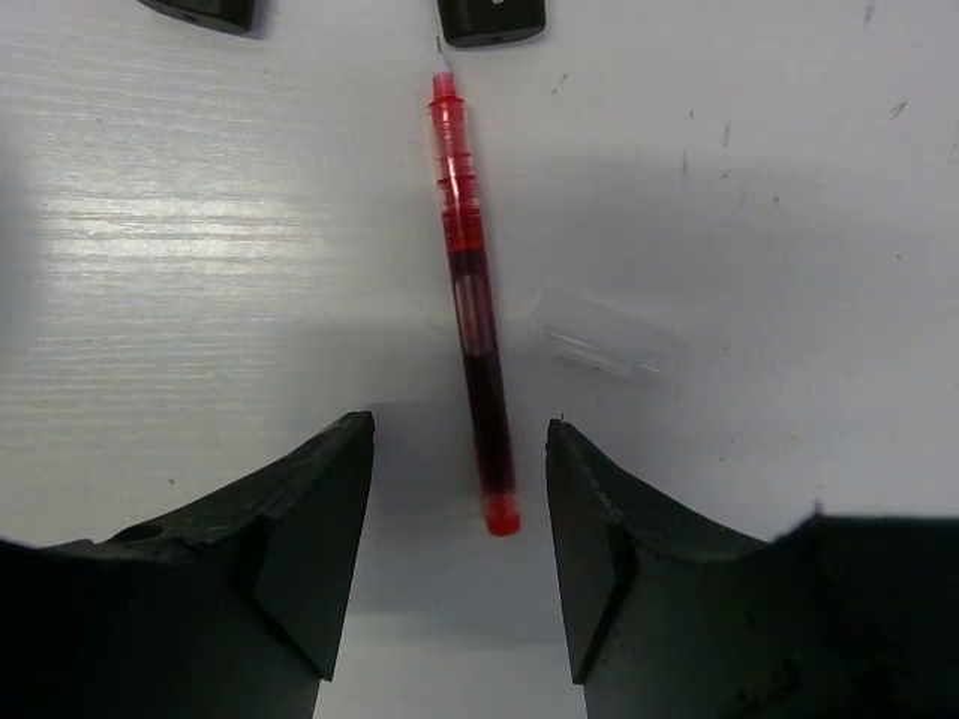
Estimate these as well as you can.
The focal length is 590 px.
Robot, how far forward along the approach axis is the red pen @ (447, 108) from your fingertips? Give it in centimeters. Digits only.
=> 5.0
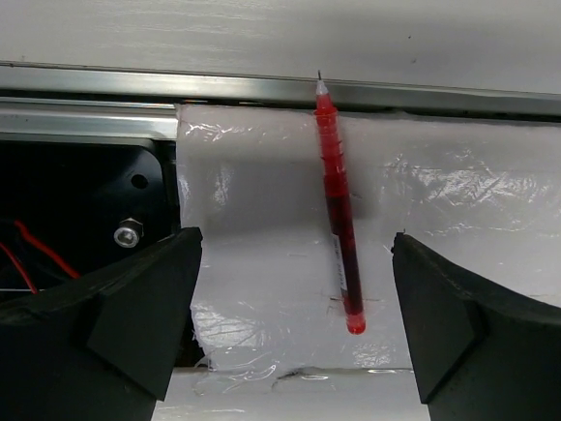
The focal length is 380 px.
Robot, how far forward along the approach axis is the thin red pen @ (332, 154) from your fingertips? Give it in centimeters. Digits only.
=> 2.8
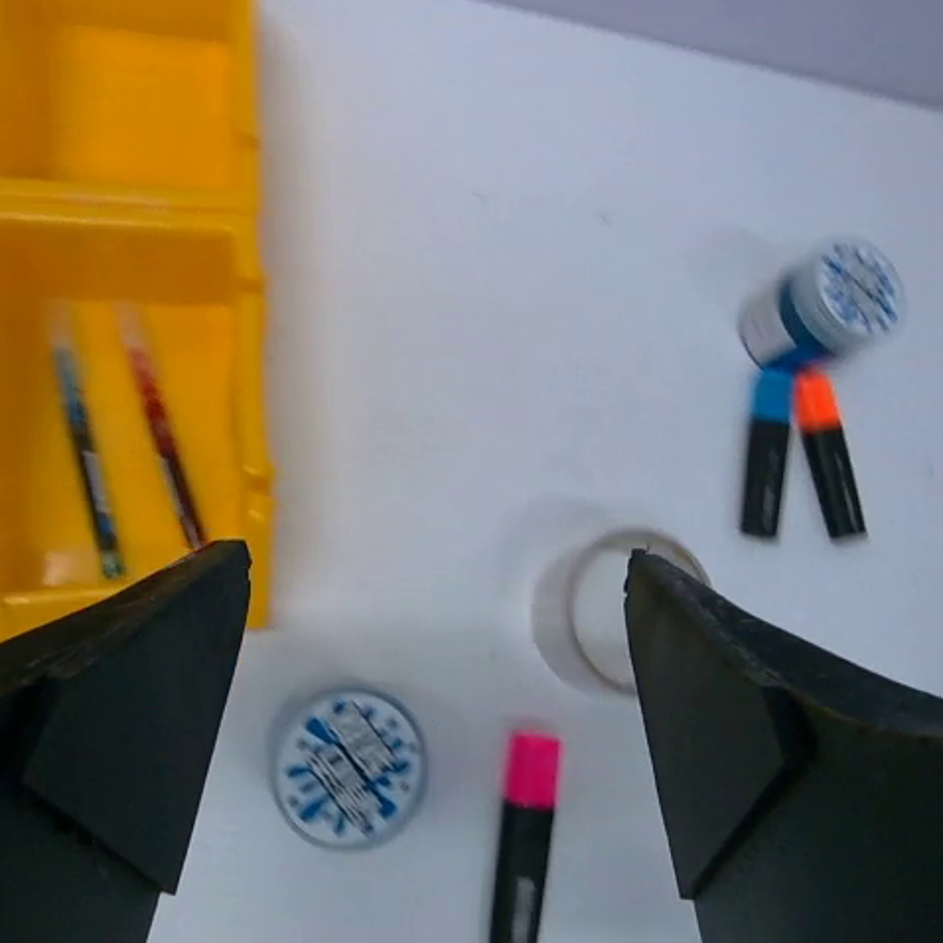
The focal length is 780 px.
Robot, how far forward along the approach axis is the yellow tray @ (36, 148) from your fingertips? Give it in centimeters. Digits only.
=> 28.8
